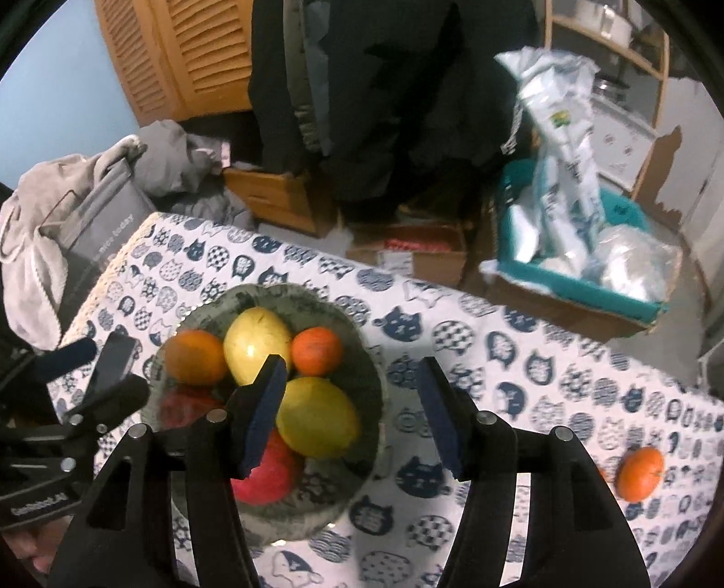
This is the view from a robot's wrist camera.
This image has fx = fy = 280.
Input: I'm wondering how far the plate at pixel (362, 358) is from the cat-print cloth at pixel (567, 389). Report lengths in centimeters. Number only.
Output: 21.4
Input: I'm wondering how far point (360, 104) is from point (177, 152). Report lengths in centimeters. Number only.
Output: 53.9
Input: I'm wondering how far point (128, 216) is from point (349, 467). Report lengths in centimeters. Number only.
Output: 57.7
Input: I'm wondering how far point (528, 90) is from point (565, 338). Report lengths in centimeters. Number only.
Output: 29.2
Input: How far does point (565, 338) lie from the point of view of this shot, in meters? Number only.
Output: 0.235
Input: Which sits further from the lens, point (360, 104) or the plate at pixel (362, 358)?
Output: point (360, 104)
